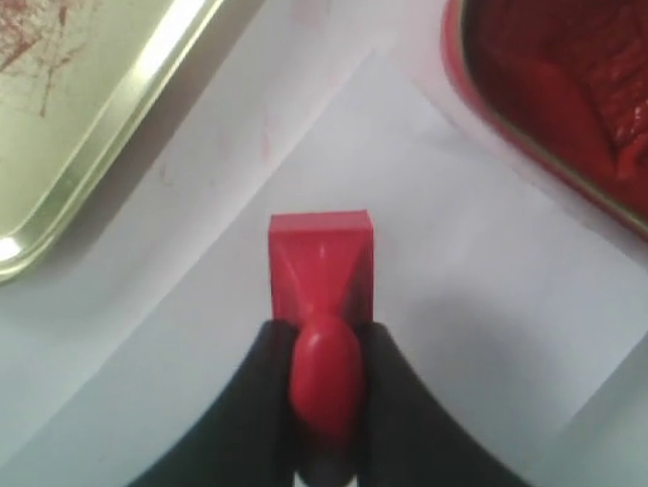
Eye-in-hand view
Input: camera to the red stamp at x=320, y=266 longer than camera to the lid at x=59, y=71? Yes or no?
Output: no
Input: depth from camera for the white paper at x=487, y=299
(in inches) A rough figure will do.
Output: 7 in
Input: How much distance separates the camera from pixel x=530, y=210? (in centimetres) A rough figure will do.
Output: 16 cm
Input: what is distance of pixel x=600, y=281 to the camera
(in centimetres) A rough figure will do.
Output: 17 cm
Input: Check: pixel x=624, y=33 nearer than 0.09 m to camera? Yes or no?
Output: no
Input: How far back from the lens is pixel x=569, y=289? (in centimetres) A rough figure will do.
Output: 17 cm
